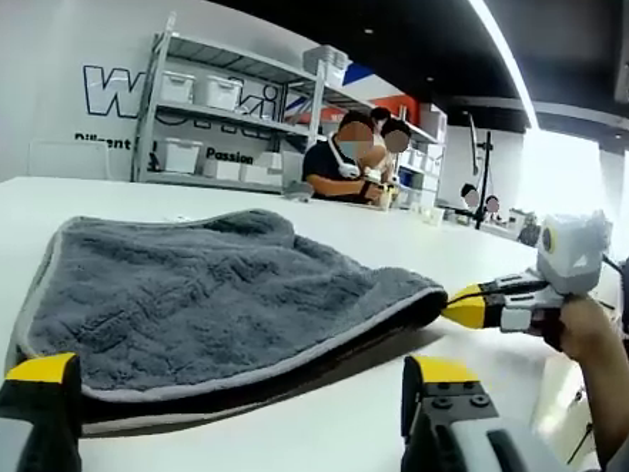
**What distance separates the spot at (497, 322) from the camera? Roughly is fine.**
It's 26 cm away.

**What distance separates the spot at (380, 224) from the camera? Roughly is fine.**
It's 104 cm away.

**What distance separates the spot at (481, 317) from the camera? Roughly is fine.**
It's 27 cm away.

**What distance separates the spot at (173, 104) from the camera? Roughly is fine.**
It's 204 cm away.

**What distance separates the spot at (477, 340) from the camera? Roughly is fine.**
It's 28 cm away.

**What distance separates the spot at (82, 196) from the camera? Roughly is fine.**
It's 58 cm away.

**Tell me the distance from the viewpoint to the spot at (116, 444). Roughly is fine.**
Approximately 9 cm.

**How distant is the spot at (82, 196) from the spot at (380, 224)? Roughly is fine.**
~93 cm

